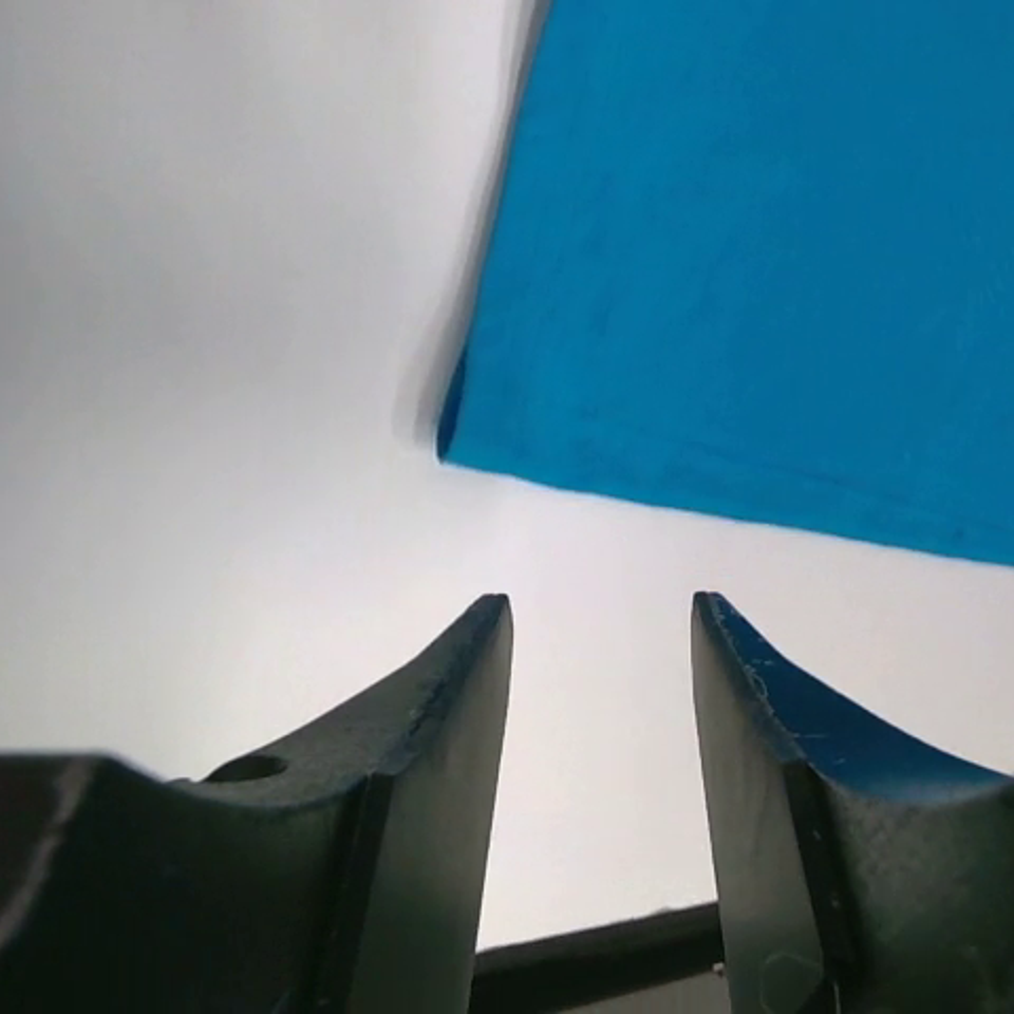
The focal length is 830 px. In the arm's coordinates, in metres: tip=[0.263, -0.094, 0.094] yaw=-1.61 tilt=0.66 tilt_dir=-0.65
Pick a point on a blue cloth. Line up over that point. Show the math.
Blue cloth: pixel (903, 273)
Going straight down, the gripper lands at: (468, 474)
Error right in the image ≈ 0.145 m
Error up in the image ≈ 0.045 m
Image right, in the arm's axes = (cos(yaw), sin(yaw)) = (cos(-1.61), sin(-1.61)) = (-0.039, -0.999)
Image up, in the arm's axes = (-sin(yaw), cos(yaw)) = (0.999, -0.039)
Move = error right × image right + error up × image up = 0.145 × (-0.039, -0.999) + 0.045 × (0.999, -0.039) = (0.039, -0.147) m
Goal = tip + move = (0.263, -0.094) + (0.039, -0.147) = (0.302, -0.241) m
Distance to move = √(0.039² + (-0.147)²) = 0.152 m
Lined up before moving (within 0.02 m)? 0.152 ≥ 0.02, so no
